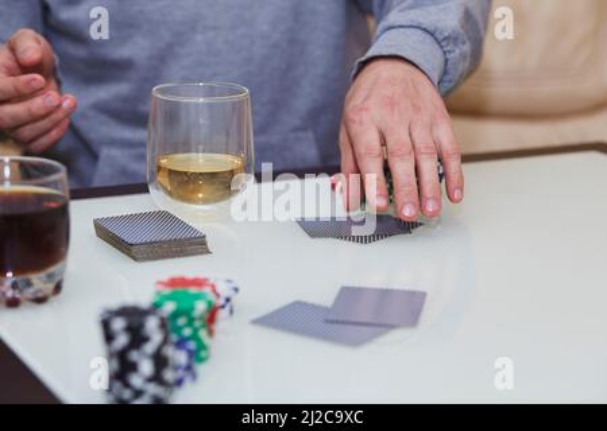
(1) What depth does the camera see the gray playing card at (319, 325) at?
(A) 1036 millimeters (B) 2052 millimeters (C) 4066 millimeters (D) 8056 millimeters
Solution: A
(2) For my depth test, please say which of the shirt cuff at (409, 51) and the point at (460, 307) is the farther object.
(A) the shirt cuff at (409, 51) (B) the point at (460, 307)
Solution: A
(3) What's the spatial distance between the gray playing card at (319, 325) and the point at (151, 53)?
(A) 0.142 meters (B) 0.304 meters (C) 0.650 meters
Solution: C
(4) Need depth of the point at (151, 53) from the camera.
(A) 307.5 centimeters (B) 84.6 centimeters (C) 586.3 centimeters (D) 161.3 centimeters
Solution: D
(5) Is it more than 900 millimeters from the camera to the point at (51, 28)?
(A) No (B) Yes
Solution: B
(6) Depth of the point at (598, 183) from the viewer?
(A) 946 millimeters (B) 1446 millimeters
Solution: B
